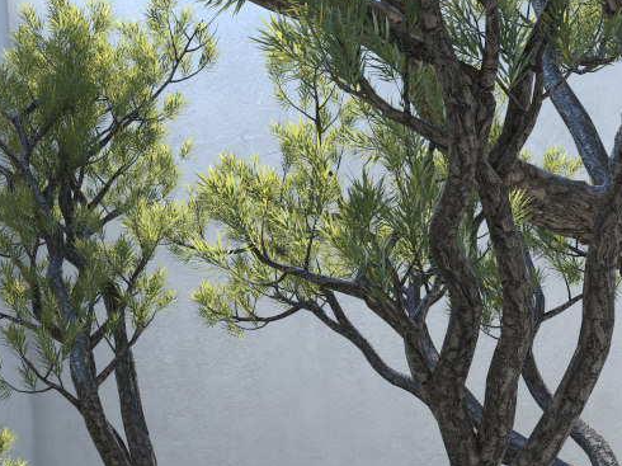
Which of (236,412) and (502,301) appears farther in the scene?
(236,412)

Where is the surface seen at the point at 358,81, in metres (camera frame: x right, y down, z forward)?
(0.03, -0.10, 0.81)

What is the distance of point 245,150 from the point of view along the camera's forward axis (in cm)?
434

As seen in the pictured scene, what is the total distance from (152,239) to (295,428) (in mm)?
2524

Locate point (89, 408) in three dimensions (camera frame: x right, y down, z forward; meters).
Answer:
(-0.31, 0.25, 1.56)

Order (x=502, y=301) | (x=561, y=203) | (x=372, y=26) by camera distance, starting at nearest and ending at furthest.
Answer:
1. (x=372, y=26)
2. (x=561, y=203)
3. (x=502, y=301)

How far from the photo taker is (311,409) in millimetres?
4228

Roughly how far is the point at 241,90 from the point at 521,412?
161cm

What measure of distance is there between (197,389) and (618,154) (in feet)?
10.1

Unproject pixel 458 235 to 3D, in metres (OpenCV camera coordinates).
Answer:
(0.14, 0.00, 1.09)

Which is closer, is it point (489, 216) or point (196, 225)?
point (489, 216)

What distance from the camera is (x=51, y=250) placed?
178 cm

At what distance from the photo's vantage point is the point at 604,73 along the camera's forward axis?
4313mm

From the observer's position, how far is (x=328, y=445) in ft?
13.8

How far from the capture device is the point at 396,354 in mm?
4236

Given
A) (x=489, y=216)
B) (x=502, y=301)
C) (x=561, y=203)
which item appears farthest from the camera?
(x=502, y=301)

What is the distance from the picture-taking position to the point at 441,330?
424cm

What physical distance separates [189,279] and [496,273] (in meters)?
2.61

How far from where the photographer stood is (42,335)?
1633 millimetres

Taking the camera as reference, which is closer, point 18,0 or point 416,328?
point 416,328

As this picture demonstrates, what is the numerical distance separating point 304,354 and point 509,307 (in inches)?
132

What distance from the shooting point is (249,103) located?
14.3ft

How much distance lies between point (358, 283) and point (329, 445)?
3262 mm
